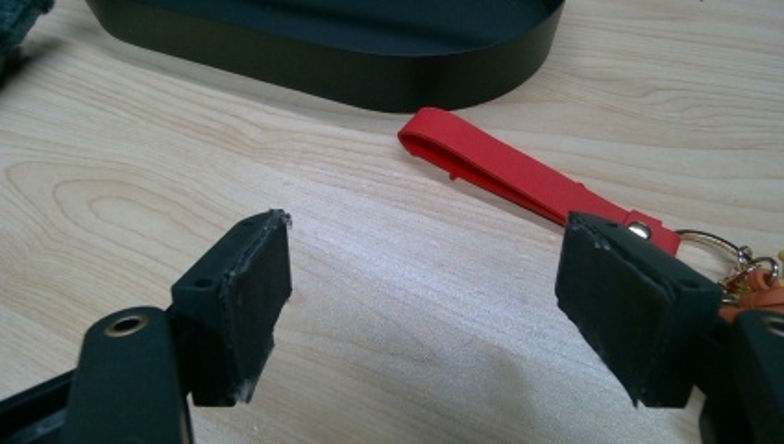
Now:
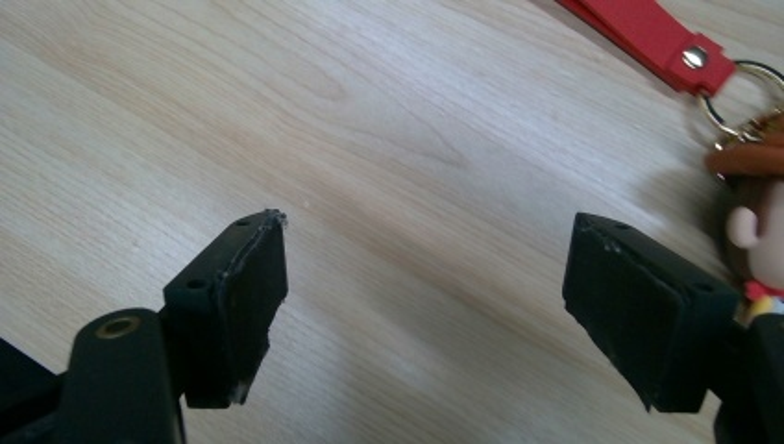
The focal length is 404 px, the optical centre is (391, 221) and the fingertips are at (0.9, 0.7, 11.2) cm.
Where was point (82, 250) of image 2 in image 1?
out of view
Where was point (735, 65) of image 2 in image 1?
[679, 235]
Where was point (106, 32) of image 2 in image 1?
[57, 255]
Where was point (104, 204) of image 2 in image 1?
out of view
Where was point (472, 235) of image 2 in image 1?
out of view
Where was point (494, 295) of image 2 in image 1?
out of view
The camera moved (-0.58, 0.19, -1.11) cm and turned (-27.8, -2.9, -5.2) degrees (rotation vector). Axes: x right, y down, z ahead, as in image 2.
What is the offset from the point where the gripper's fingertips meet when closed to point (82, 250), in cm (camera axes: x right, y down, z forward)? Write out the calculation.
Match in image 1: out of view, so can't triangulate
Depth ≈ 14.2 cm
Right of the camera = (x - centre x) × depth / focal length = (82 - 391) × 14.2 / 404 = -10.9 cm
Down from the camera = (y - centre y) × depth / focal length = (250 - 221) × 14.2 / 404 = 1.0 cm
From the fingertips = (right, down, depth) - fingertips = (-10.9, 1.0, 14.2) - (0.9, 0.7, 11.2) = (-11.8, 0.3, 3.0) cm
If I closed now, would that point be between the fingertips? no
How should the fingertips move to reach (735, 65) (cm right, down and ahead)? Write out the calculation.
Match in image 1: (679, 235)
Lens distortion: small
Without the rotation = (679, 235) rotated by (27.8, 2.9, 5.2) degrees = (747, 55)
Parallax in x = 747 - 735 = 12 px
Pixels from centre = 747 - 391 = 356 px
Depth = (focal length × move right - pixels from centre × move ahead) / parallax = (404 × (-0.58) - 356 × (-1.11)) / 12 = (-234.32 - (-395.16)) / 12 = 160.84 / 12 = 13.4 cm
Right of the camera = (x - centre x) × depth / focal length = (735 - 391) × 13.4 / 404 = 11.4 cm
Down from the camera = (y - centre y) × depth / focal length = (65 - 221) × 13.4 / 404 = -5.2 cm
From the fingertips = (right, down, depth) - fingertips = (11.4, -5.2, 13.4) - (0.9, 0.7, 11.2) = (10.5, -5.9, 2.2) cm
If I closed now, would that point be between the fingertips? no
